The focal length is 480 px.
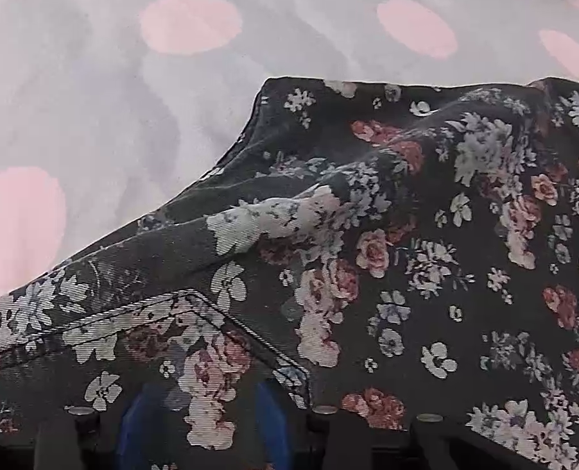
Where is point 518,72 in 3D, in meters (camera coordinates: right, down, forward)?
(0.182, -0.126, 0.326)

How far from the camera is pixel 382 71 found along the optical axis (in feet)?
0.972

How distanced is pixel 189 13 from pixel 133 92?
0.082 m

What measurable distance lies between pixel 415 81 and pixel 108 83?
19.3cm

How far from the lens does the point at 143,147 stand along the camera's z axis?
24.1 cm

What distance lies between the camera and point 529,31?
360 mm

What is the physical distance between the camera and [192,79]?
0.267 meters

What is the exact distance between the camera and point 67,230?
21.5 centimetres

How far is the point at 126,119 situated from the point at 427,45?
0.710 ft

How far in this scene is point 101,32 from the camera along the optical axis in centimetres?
27.6

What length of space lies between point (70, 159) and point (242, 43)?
13.2 centimetres

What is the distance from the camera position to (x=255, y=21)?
11.82 inches

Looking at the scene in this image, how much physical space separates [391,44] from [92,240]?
23.5cm

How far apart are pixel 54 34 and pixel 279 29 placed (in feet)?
0.491

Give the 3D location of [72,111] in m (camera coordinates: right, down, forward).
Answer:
(-0.119, -0.072, 0.244)

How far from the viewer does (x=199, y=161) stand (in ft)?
0.794

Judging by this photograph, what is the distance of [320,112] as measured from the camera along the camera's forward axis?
24.5 centimetres

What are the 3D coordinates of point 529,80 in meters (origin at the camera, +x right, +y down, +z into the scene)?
(0.190, -0.120, 0.324)
